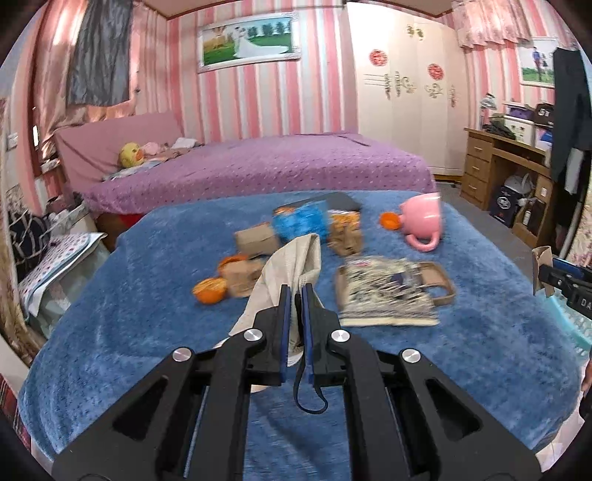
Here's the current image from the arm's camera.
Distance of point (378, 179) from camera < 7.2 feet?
Yes.
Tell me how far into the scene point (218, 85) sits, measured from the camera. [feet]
About 7.7 feet from the camera.
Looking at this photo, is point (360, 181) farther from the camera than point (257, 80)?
No.
